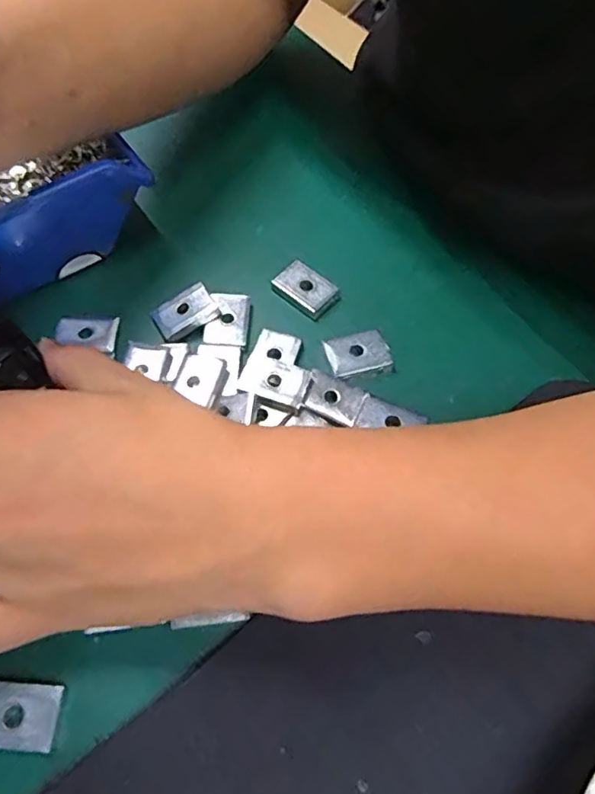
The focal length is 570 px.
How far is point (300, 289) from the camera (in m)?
0.27
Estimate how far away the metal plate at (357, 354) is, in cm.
25.5
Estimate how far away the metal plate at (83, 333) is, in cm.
26.1
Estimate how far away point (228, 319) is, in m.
0.26
